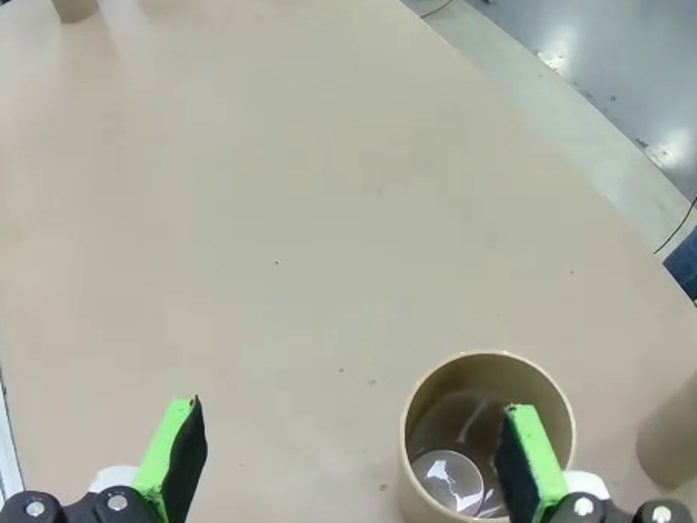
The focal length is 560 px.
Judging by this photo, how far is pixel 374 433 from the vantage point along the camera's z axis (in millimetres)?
402

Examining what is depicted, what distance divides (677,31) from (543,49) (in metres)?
0.863

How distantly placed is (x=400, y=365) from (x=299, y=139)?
267mm

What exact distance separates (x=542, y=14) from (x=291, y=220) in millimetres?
2167

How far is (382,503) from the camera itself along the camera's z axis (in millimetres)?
373

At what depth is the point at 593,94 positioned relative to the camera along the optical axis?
6.195 feet

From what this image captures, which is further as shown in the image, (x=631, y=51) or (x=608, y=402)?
(x=631, y=51)

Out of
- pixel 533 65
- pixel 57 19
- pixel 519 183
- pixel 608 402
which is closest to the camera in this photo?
pixel 608 402

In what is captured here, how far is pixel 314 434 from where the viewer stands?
402 millimetres

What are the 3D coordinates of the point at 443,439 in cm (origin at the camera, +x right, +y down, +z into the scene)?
(6.7, 12.3, 36.6)

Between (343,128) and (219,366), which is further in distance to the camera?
(343,128)

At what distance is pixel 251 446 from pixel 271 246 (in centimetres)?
18.3

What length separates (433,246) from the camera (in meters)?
0.492

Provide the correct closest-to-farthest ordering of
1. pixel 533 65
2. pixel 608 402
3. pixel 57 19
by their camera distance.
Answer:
pixel 608 402
pixel 57 19
pixel 533 65

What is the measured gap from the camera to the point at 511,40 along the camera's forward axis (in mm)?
2049

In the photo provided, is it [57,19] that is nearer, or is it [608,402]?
[608,402]

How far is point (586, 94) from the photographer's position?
189.0cm

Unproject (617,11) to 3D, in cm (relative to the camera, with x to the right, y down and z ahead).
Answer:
(130.9, -117.2, 222.5)

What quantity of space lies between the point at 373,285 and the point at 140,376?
211 mm

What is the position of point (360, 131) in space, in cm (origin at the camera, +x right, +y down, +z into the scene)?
(1.4, -13.7, 57.2)

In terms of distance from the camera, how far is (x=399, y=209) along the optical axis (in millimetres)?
515

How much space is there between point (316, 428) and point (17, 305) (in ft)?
1.017

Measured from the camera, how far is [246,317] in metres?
0.456
